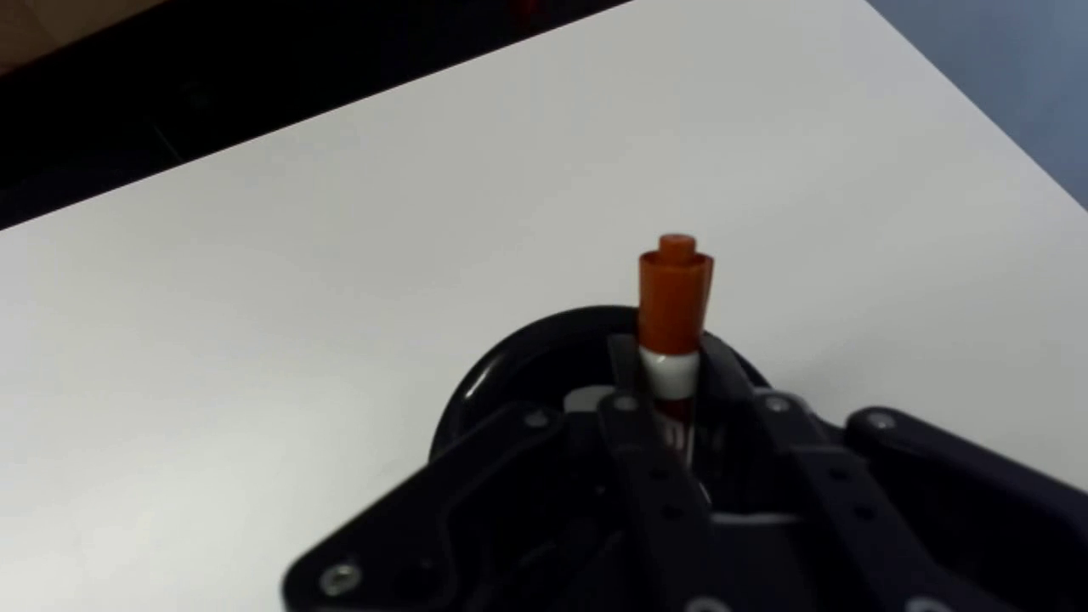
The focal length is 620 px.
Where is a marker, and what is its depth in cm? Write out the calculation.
Position in the image: (674, 266)
Edge pixels: (638, 341), (698, 348)
Apparent size = sqrt((698 - 638)^2 + (348 - 341)^2) = 60 px
True size ≈ 1.4 cm
Distance = focal length * true size / apparent size = 620 * 1.4 / 60 = 14.5 cm
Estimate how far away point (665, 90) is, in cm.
34.2
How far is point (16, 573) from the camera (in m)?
0.227
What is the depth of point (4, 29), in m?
0.263
